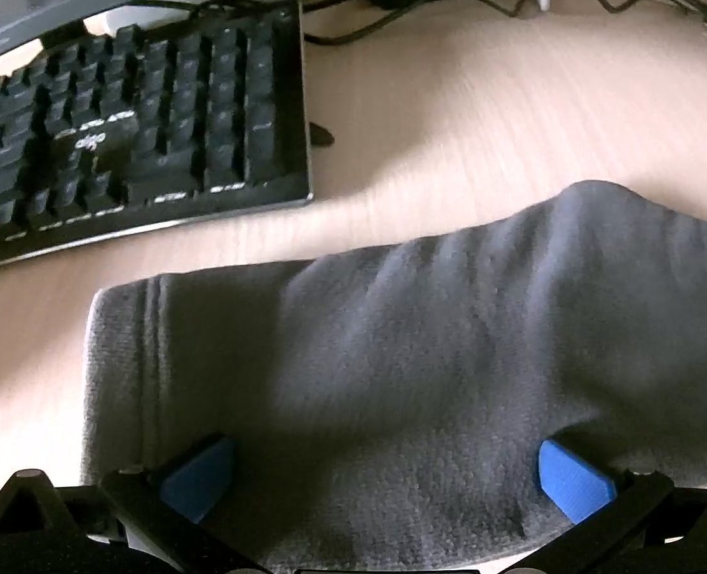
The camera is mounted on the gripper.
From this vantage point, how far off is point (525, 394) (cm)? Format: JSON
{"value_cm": 13.9}

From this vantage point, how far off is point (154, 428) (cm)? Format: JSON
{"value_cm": 13.5}

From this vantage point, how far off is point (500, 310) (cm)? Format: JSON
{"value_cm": 15.6}

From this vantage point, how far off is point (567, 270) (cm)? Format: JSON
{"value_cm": 15.9}

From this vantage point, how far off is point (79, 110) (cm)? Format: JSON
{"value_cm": 20.5}

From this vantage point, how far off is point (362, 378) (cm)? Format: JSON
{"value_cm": 14.6}

